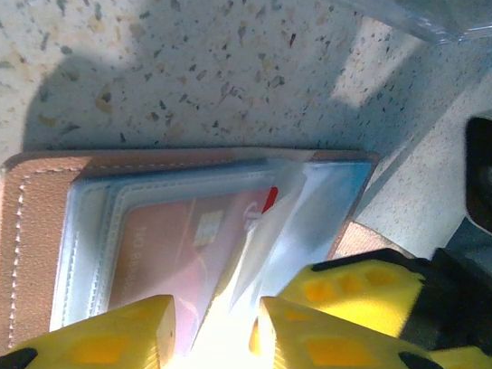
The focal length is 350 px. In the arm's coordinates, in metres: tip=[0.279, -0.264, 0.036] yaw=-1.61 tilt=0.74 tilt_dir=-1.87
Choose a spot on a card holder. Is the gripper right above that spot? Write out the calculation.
Card holder: at (23, 240)
Where the gripper would land: (176, 274)
Offset right in the image ≈ -0.032 m
Offset up in the image ≈ 0.033 m
Image right, in the arm's axes = (cos(yaw), sin(yaw)) = (cos(-1.61), sin(-1.61)) = (-0.039, -0.999)
Image up, in the arm's axes = (-sin(yaw), cos(yaw)) = (0.999, -0.039)
Move = offset right × image right + offset up × image up = -0.032 × (-0.039, -0.999) + 0.033 × (0.999, -0.039) = (0.034, 0.031) m
Goal = tip + move = (0.279, -0.264) + (0.034, 0.031) = (0.313, -0.233) m
Length of the move = √(0.034² + 0.031²) = 0.046 m
Lined up (within 0.02 m)? 0.046 ≥ 0.02, so no
